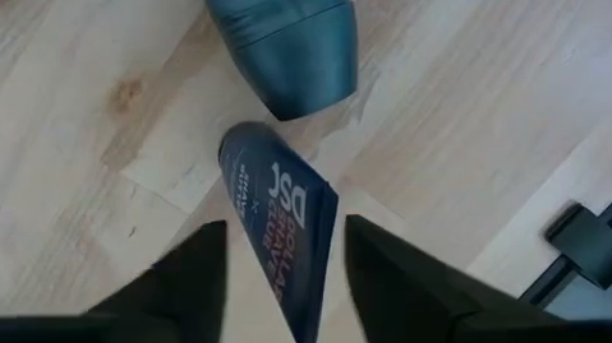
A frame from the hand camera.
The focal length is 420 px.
- State the lateral offset of the dark blue tube near (x=272, y=211) with respect to the gripper tips.
- Left: 0.1 inches.
- Depth estimate for the dark blue tube near (x=272, y=211), please.
(A) 4.4 inches
(B) 8.9 inches
- (A)
